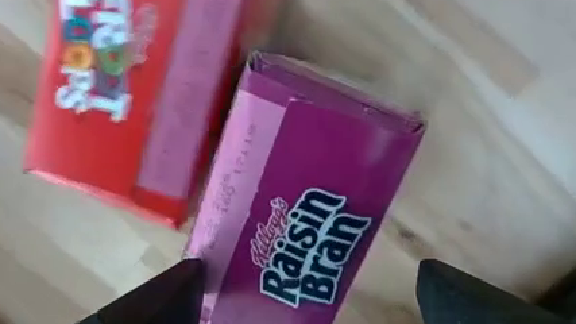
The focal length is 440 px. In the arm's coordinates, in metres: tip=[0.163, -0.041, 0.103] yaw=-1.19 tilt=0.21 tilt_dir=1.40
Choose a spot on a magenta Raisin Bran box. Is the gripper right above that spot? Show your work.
Magenta Raisin Bran box: pixel (301, 250)
Going straight down, the gripper lands at: (316, 280)
Offset right in the image ≈ -0.002 m
Offset up in the image ≈ 0.012 m
Image right, in the arm's axes = (cos(yaw), sin(yaw)) = (cos(-1.19), sin(-1.19)) = (0.372, -0.928)
Image up, in the arm's axes = (-sin(yaw), cos(yaw)) = (0.928, 0.372)
Move = offset right × image right + offset up × image up = -0.002 × (0.372, -0.928) + 0.012 × (0.928, 0.372) = (0.010, 0.006) m
Goal = tip + move = (0.163, -0.041) + (0.010, 0.006) = (0.173, -0.035) m
Length of the move = √(0.010² + 0.006²) = 0.012 m
Lined up (within 0.02 m)? 0.012 < 0.02, so yes
